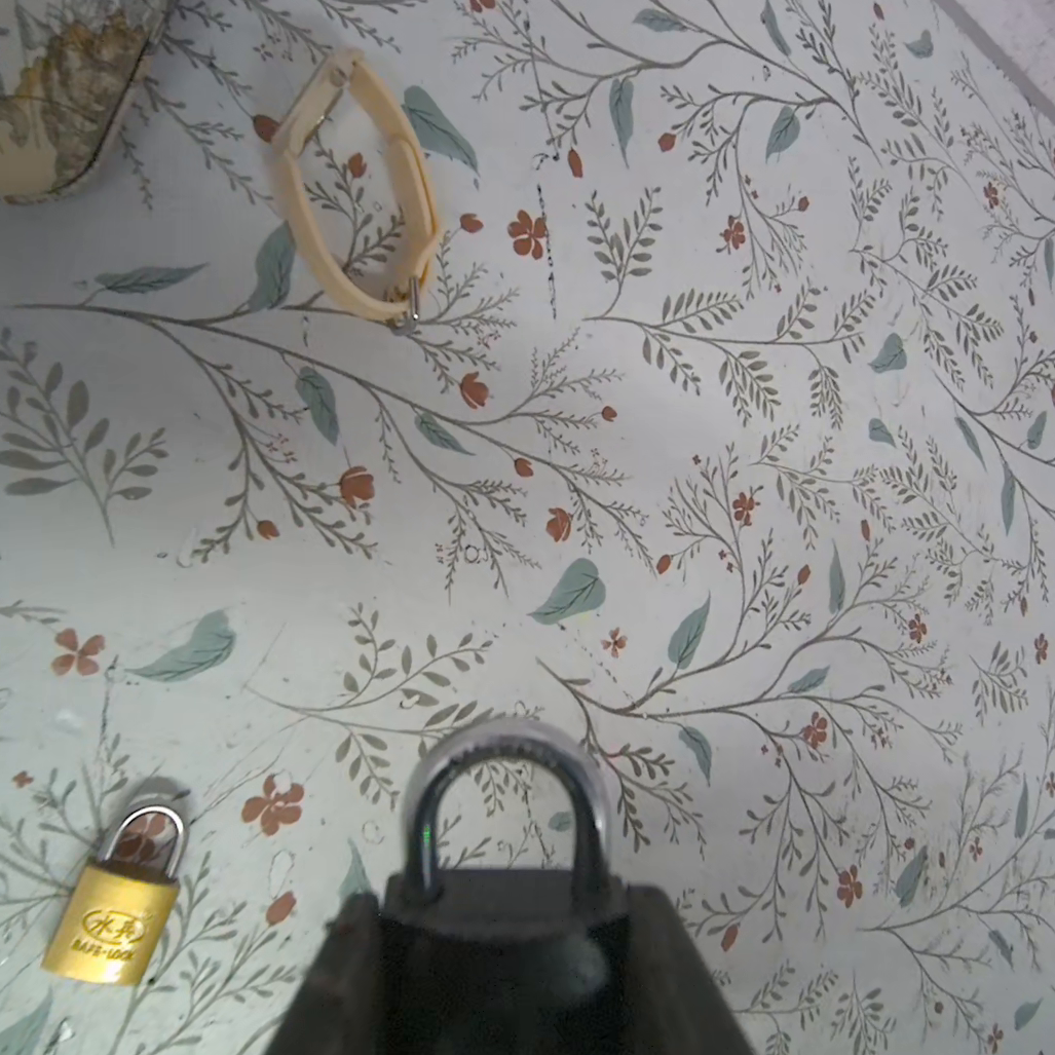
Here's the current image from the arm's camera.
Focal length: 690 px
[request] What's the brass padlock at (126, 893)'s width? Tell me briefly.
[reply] About 2.4 cm.
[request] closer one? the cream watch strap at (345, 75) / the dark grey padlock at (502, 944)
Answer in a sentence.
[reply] The dark grey padlock is nearer.
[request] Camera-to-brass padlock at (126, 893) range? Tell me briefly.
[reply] Somewhere near 18.0 cm.
